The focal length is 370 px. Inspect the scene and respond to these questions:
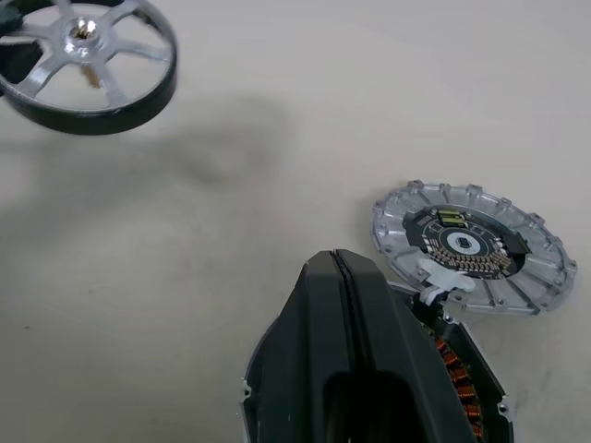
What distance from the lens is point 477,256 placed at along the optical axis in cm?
16.8

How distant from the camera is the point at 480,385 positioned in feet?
0.42

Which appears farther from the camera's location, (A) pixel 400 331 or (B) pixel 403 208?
(B) pixel 403 208

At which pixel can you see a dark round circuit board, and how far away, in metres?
(465, 244), 0.174 metres

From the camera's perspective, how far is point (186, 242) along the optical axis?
0.676 ft

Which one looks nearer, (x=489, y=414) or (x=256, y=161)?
(x=489, y=414)

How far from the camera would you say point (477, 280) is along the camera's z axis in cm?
15.0

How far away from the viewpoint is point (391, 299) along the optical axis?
70 mm

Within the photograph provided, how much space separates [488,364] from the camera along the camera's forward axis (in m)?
0.13

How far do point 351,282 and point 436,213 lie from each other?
0.13 meters

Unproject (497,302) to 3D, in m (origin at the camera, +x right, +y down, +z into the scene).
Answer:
(0.081, 0.032, 0.141)

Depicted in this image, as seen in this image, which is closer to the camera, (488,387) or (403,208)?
(488,387)

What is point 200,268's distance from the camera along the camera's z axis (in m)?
0.20

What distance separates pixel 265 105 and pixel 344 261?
20.9 centimetres

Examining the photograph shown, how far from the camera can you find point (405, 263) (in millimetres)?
155

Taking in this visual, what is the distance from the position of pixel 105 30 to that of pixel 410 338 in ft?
0.54

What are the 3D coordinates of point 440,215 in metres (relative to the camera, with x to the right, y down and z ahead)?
(0.077, -0.003, 0.187)

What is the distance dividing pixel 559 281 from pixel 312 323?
5.59 inches
